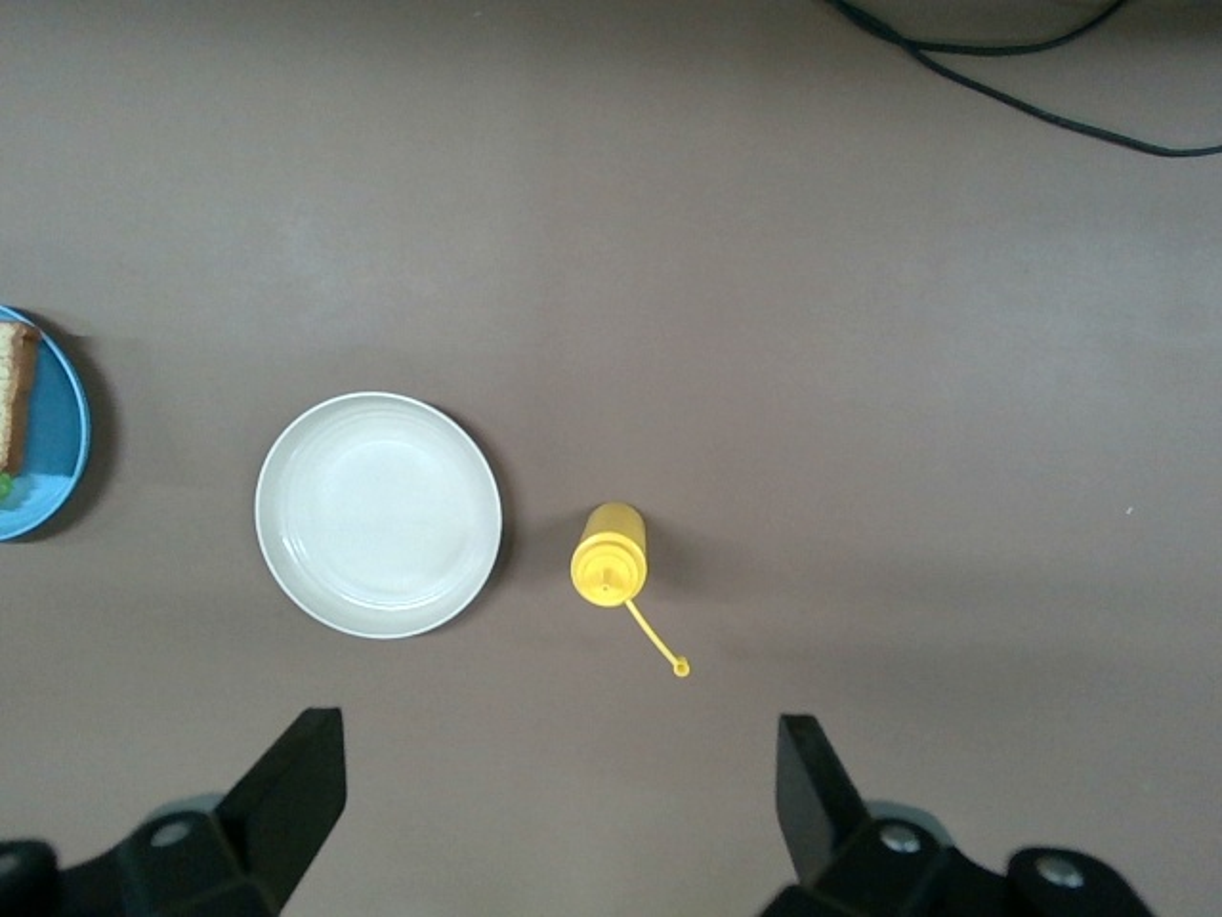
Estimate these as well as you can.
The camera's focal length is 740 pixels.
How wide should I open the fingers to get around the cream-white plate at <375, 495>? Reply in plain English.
Around 7.7 in across.
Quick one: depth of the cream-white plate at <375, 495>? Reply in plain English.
About 23.6 in.
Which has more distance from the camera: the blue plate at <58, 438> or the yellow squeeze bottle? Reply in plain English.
The blue plate is the farther one.
